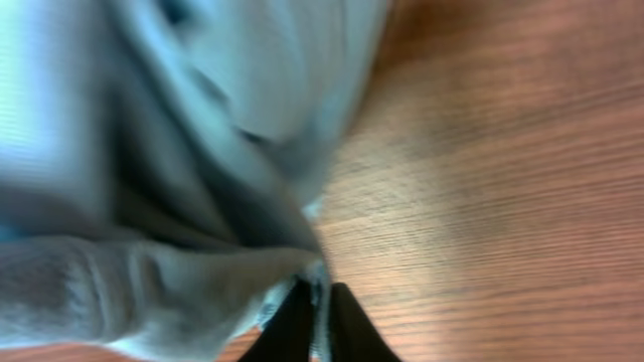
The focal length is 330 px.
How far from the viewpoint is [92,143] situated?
102mm

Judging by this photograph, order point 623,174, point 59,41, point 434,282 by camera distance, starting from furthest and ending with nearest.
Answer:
1. point 434,282
2. point 623,174
3. point 59,41

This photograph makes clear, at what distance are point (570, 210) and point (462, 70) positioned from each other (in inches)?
3.00

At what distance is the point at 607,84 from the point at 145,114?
0.495 feet

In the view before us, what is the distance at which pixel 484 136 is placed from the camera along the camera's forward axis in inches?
4.80

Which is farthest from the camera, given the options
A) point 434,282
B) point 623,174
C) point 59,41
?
point 434,282

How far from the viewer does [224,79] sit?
0.100 metres

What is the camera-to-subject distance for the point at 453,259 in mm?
157

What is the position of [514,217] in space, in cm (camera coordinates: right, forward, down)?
(8.3, 13.8, 1.6)

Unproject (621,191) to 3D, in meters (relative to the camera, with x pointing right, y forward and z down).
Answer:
(0.116, 0.124, 0.005)

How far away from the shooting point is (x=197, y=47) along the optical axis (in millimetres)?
99

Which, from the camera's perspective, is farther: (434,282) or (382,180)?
(434,282)

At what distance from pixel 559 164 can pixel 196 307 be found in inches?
5.55

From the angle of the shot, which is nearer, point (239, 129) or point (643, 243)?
point (239, 129)

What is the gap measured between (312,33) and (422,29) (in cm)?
3.6

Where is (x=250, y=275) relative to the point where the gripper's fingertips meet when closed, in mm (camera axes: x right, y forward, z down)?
(-22, 8, -5)

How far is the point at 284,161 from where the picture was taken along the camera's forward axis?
12.1 cm

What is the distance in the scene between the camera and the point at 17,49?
0.307ft

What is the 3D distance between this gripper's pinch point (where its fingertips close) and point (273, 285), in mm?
16

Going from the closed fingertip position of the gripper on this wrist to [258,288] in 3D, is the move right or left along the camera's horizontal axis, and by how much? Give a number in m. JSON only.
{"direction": "left", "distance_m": 0.019}

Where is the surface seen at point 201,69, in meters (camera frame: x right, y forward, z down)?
(-0.036, 0.100, -0.034)

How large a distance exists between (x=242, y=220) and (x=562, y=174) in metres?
0.122

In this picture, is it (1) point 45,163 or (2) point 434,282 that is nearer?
(1) point 45,163

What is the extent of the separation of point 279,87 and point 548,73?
8.9 cm

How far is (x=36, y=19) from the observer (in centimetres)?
9.3

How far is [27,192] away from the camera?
105mm

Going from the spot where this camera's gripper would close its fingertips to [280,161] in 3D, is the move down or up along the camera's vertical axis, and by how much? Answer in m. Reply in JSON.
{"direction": "up", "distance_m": 0.041}
